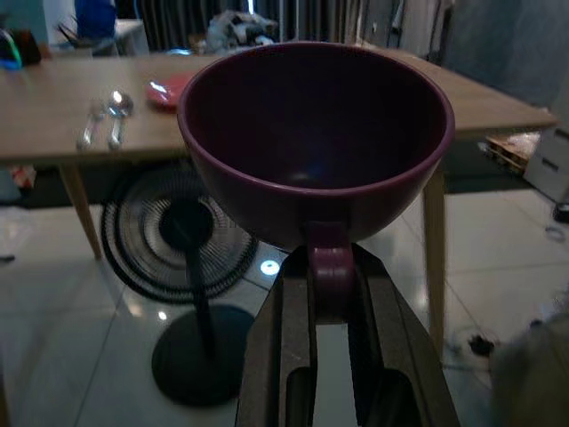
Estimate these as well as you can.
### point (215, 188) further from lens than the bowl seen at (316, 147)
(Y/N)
N.

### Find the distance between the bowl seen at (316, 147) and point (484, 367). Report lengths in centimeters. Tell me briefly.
Somewhere around 105.5 centimetres.

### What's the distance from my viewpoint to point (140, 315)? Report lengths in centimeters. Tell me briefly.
Maybe 113.0 centimetres.

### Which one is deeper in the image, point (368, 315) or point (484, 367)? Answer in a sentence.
That's point (484, 367).

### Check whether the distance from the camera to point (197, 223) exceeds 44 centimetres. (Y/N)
Y.

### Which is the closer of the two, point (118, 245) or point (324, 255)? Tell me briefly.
point (324, 255)

